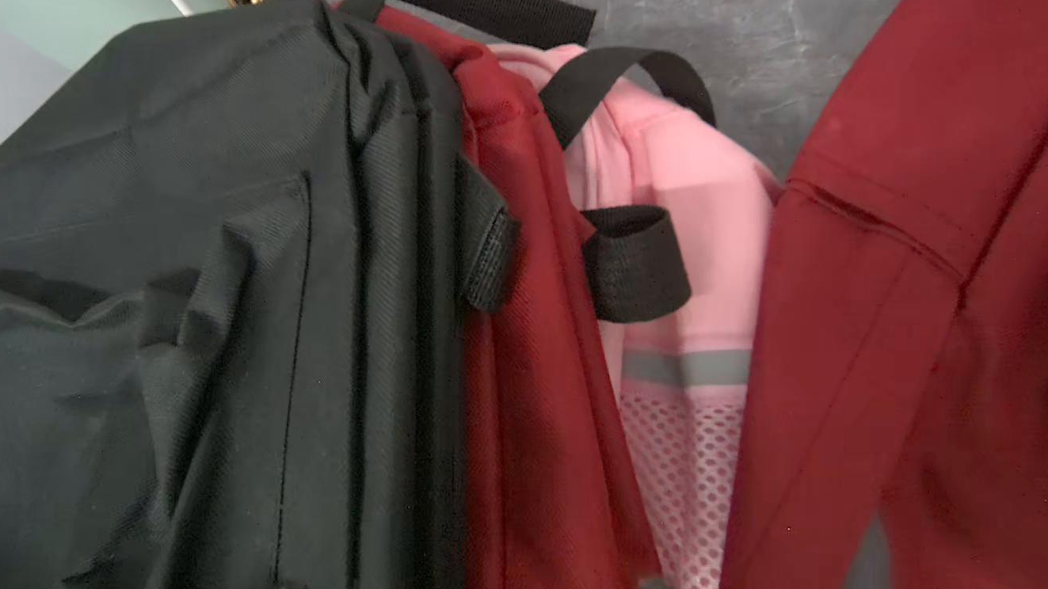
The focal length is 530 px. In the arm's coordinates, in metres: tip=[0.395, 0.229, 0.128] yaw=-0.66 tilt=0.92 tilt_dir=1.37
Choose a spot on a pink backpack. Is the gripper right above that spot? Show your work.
Pink backpack: pixel (645, 152)
Spot straight below the gripper: (570, 519)
Error right in the picture: about 0.019 m
Error up in the picture: about 0.110 m
Picture right, in the arm's axes = (cos(yaw), sin(yaw)) = (cos(-0.66), sin(-0.66)) = (0.790, -0.613)
Picture up, in the arm's axes = (-sin(yaw), cos(yaw)) = (0.613, 0.790)
Move = error right * picture right + error up * picture up = 0.019 * (0.790, -0.613) + 0.110 * (0.613, 0.790) = (0.082, 0.075) m
Target = tip + move = (0.395, 0.229) + (0.082, 0.075) = (0.477, 0.304) m
Distance to move = sqrt(0.082^2 + 0.075^2) = 0.111 m
Lined up (within 0.02 m)? 0.111 >= 0.02, so no
